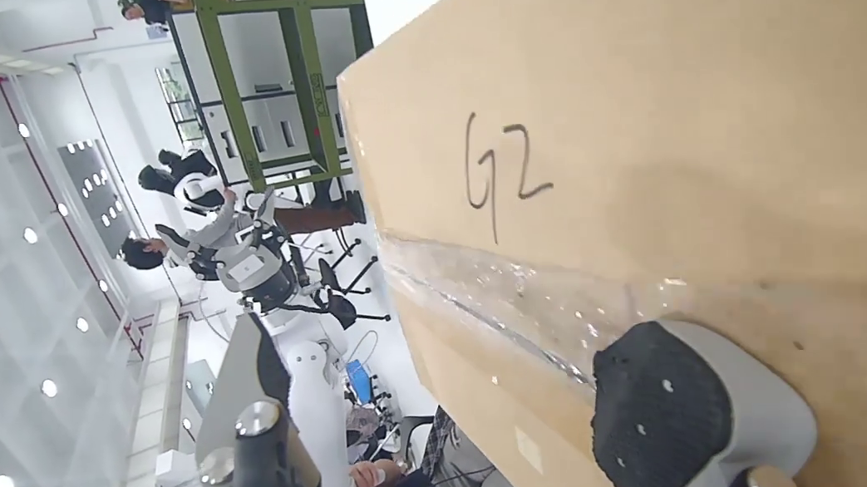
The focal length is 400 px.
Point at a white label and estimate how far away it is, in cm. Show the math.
Location: (525, 445)
Opposite edges: (514, 432), (542, 464)
Apparent size = sqrt((542 - 514)^2 + (464 - 432)^2) = 43 px
Actual size: about 2.0 cm
Distance from the camera = focal length * actual size / apparent size = 400 * 2.0 / 43 = 18.6 cm
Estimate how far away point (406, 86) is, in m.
0.161
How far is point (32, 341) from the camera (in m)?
4.819
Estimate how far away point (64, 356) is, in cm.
520.8
